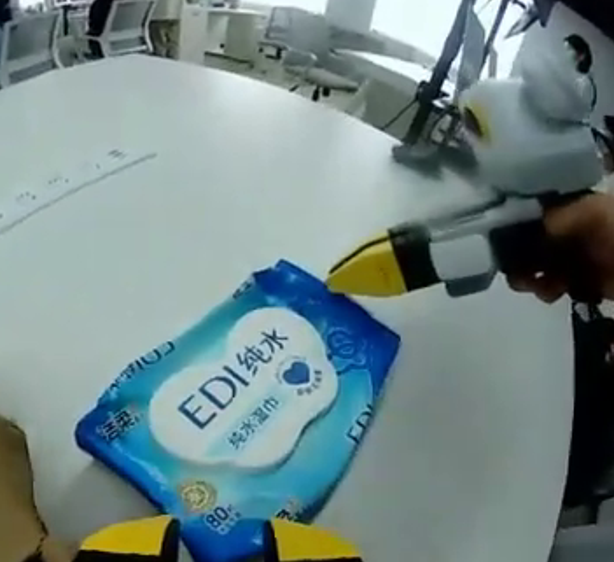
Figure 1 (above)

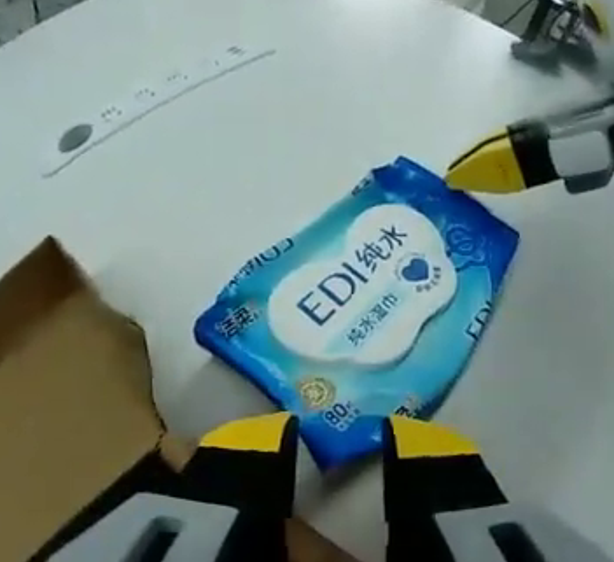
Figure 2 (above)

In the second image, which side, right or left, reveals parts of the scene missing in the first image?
Left
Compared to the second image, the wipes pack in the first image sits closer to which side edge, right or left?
Left
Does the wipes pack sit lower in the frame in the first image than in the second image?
Yes
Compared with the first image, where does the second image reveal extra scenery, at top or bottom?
Bottom
